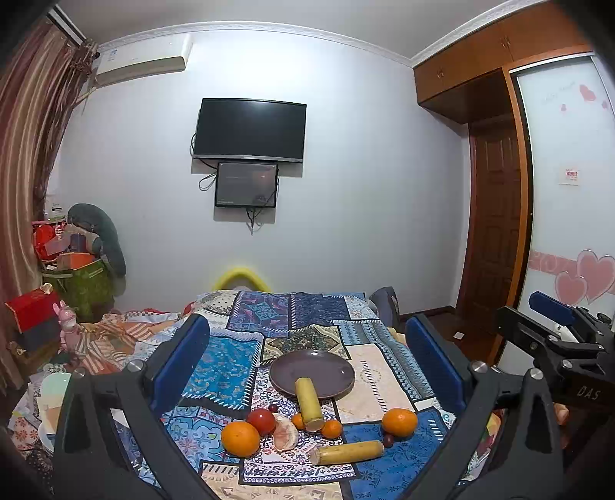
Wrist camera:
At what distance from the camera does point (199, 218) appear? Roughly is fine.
approximately 144 centimetres
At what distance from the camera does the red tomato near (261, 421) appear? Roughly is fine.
approximately 30 centimetres
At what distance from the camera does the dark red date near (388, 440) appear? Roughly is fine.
approximately 29 centimetres
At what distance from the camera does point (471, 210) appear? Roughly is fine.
approximately 191 centimetres
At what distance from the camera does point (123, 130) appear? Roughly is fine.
approximately 117 centimetres
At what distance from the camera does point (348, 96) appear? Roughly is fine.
approximately 155 centimetres
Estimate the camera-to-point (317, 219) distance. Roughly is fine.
approximately 164 centimetres
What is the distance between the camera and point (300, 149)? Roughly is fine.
approximately 147 centimetres
